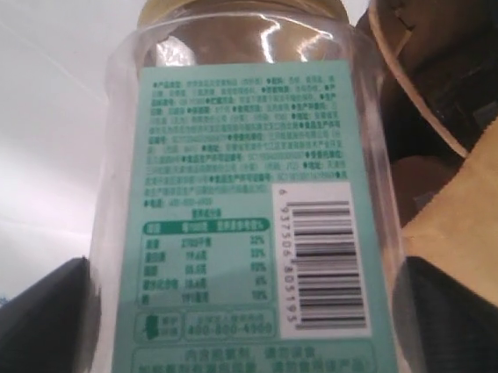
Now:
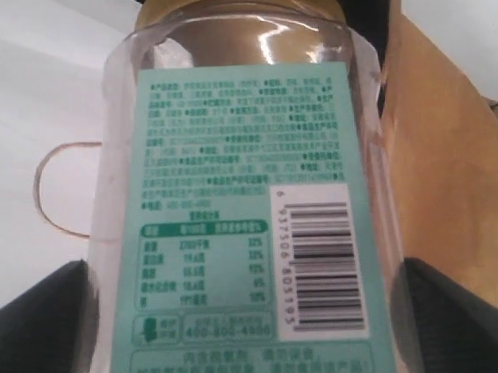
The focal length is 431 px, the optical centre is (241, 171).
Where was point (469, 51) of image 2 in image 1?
out of view
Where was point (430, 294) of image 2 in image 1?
on the gripper
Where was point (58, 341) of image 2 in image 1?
on the gripper
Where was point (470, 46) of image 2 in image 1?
out of view
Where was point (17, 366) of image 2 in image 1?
on the gripper
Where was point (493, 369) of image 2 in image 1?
on the gripper
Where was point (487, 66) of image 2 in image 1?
out of view
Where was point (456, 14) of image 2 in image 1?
out of view
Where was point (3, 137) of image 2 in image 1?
[112, 0]
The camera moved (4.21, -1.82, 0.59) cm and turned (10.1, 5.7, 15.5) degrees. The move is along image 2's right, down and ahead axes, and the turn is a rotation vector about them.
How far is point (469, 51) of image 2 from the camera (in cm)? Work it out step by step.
Same point in image 1: out of view, so can't triangulate
Depth ≈ 45.9 cm
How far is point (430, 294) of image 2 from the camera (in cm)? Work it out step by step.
Same point in image 1: it moves with the camera, so can't triangulate
Depth ≈ 9.5 cm
